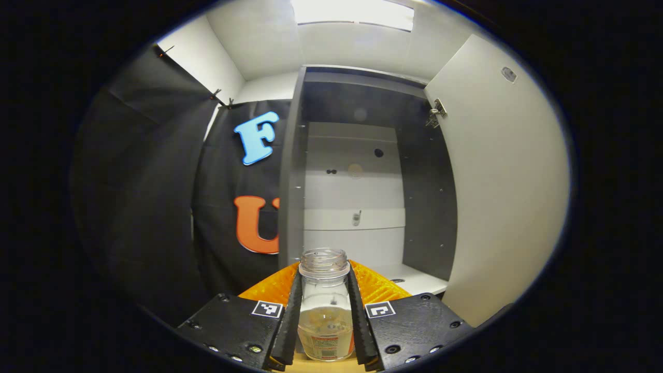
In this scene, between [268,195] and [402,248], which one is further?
[268,195]

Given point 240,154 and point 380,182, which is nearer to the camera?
point 380,182

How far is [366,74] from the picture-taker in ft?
1.113

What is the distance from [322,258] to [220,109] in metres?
1.123

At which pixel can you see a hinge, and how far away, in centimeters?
(435,111), 32.2 centimeters

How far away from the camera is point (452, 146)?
28.7 centimetres

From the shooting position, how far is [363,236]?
492mm

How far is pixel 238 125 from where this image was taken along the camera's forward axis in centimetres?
78.8

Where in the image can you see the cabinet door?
(502, 181)

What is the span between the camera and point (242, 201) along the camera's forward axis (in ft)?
2.204

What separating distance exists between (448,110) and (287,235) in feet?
1.474

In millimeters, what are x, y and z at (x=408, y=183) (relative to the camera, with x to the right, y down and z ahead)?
(263, -17, 507)

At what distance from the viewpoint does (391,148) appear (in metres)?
0.569

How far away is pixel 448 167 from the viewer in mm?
310

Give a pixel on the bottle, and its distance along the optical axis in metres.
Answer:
(325, 305), 0.083 metres

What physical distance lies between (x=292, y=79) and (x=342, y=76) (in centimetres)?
148.2

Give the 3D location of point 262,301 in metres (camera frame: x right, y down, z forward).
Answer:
(-0.039, 0.074, 0.068)

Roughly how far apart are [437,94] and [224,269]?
111.0cm

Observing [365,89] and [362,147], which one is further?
[362,147]

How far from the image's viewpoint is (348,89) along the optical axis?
36.1cm
